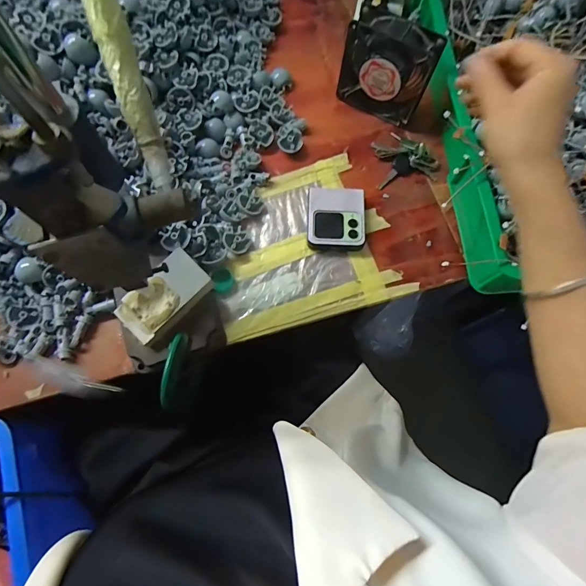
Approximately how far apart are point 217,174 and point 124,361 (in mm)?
289

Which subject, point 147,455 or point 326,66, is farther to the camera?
point 326,66

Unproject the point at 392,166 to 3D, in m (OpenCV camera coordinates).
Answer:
(0.148, -0.187, 0.535)

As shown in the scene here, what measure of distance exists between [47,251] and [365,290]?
356mm

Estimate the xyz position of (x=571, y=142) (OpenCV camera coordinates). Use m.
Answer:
(0.329, -0.177, 0.432)

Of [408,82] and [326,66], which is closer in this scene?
[408,82]

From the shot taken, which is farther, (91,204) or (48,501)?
(48,501)

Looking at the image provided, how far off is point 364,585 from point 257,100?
0.584 meters

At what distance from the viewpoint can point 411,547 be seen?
19.8 cm

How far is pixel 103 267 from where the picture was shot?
0.951ft

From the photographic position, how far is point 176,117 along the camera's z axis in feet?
1.699

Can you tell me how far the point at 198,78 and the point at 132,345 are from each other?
0.400 meters

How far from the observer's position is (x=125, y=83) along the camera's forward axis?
270 mm

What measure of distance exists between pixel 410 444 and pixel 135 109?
517 millimetres

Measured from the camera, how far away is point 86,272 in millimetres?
288

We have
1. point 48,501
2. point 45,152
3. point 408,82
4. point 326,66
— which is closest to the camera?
point 45,152

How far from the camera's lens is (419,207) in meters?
0.522

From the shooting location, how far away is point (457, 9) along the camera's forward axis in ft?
1.812

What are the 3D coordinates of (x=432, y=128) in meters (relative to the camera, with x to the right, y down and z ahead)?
(0.217, -0.255, 0.563)

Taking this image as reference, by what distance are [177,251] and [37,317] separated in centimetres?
21.3

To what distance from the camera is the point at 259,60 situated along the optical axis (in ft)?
1.935

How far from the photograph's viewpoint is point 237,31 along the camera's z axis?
605mm

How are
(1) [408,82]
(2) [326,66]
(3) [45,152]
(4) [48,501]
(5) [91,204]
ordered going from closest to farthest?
1. (3) [45,152]
2. (5) [91,204]
3. (4) [48,501]
4. (1) [408,82]
5. (2) [326,66]
